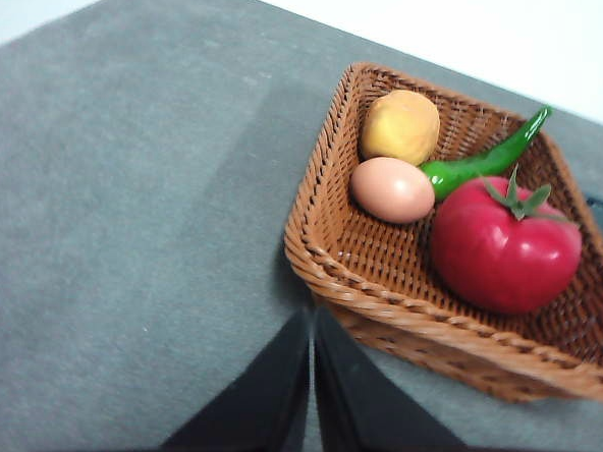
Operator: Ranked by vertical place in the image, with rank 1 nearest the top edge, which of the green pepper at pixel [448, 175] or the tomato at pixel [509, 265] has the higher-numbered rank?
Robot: The tomato
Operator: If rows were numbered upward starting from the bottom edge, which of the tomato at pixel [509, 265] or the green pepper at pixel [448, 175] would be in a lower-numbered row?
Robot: The tomato
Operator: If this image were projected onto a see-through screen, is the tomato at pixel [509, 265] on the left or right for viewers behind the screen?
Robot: Left
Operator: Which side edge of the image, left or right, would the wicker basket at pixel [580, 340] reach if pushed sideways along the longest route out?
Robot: Left
